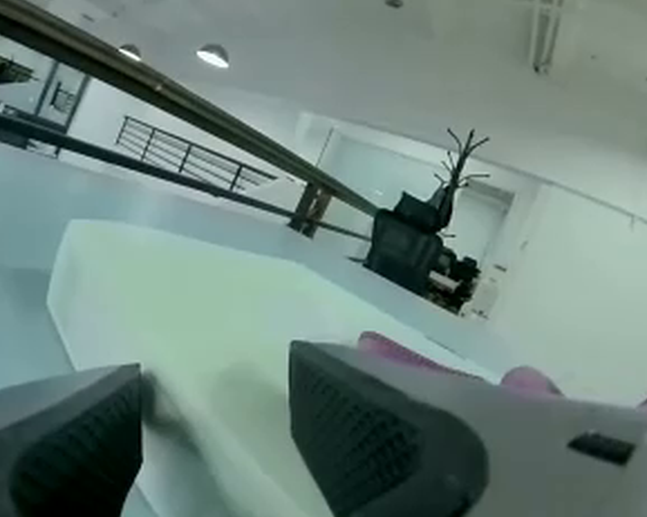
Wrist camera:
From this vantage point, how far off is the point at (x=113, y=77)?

approx. 584 mm

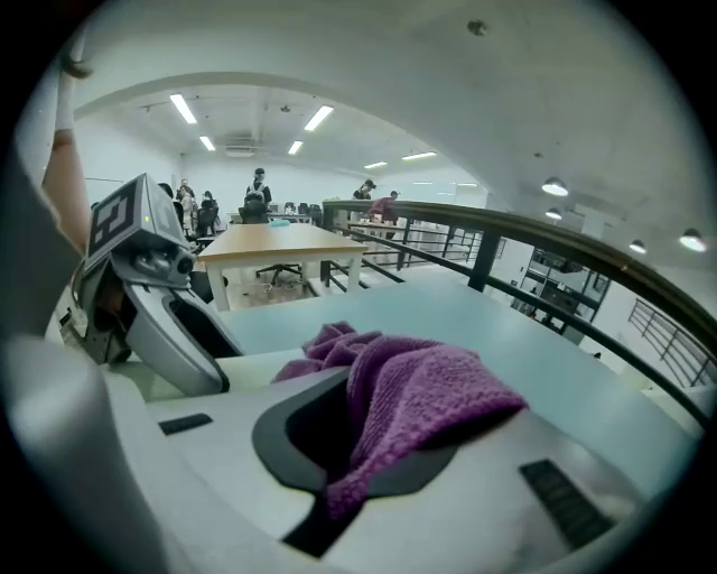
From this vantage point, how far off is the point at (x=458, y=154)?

approx. 2175 mm

